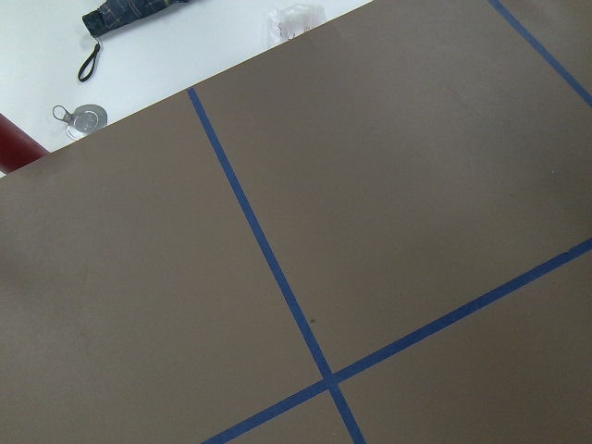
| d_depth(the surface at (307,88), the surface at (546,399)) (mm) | 152 |
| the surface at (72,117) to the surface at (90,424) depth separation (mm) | 268 |
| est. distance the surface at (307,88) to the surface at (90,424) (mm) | 446 |
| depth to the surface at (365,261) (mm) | 453 |
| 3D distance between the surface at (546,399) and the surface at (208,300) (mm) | 338 |
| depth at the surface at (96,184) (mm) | 528 |
